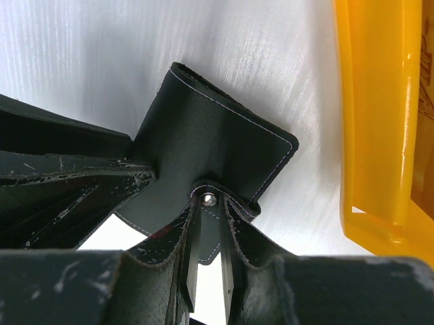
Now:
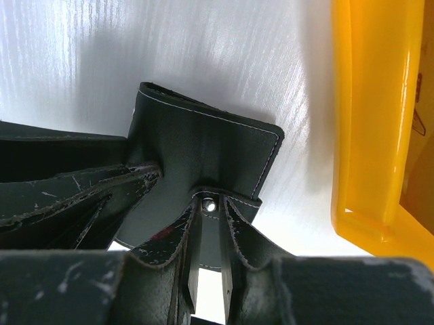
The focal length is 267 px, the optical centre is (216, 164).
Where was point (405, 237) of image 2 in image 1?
[419, 240]
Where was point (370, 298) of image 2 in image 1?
on the gripper
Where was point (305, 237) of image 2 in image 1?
[319, 245]
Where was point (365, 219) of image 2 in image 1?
[373, 219]
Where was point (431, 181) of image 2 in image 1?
out of view
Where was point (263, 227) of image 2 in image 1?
[273, 230]
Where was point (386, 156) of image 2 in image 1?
[392, 144]
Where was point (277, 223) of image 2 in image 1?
[287, 227]
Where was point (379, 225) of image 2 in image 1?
[389, 225]
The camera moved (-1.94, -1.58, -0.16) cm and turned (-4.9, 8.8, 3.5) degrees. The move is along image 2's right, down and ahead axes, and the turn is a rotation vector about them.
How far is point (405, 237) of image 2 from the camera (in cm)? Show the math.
Same point in image 1: (419, 240)
Lens distortion: small
Corrected for the turn = (419, 240) rotated by (4.9, -8.8, -3.5) degrees = (361, 200)
Disparity in x = 361 − 405 = -44 px
Pixels from centre = 361 − 216 = 145 px
Depth = (focal length × move right − pixels from centre × move ahead) / disparity = (267 × (-1.94) − 145 × (-0.16)) / (-44) = (-517.98 − (-23.2)) / (-44) = -494.78 / (-44) = 11.2 cm
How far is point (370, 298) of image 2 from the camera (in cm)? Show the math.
Same point in image 1: it moves with the camera, so can't triangulate
Estimated depth ≈ 3.1 cm
